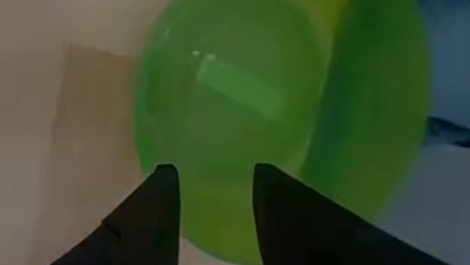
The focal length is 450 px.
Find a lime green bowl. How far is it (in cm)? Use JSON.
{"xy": [284, 77], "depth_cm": 19.9}
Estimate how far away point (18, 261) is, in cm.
18.0
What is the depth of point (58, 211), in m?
0.182
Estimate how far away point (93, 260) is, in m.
0.061
